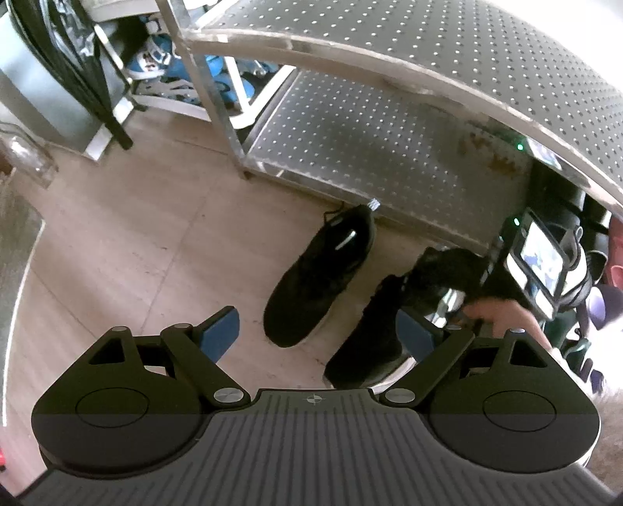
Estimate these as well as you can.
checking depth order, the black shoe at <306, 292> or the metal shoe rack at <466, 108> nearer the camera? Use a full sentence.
From the camera's viewpoint, the closer of the black shoe at <306, 292> and the metal shoe rack at <466, 108> is the metal shoe rack.
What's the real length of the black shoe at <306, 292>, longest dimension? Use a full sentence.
The maximum extent of the black shoe at <306, 292> is roughly 23.7 cm.
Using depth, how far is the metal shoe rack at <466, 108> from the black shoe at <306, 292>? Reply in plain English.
Straight-line distance, the metal shoe rack at <466, 108> to the black shoe at <306, 292>: 30.2 cm.
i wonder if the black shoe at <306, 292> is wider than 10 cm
Nope
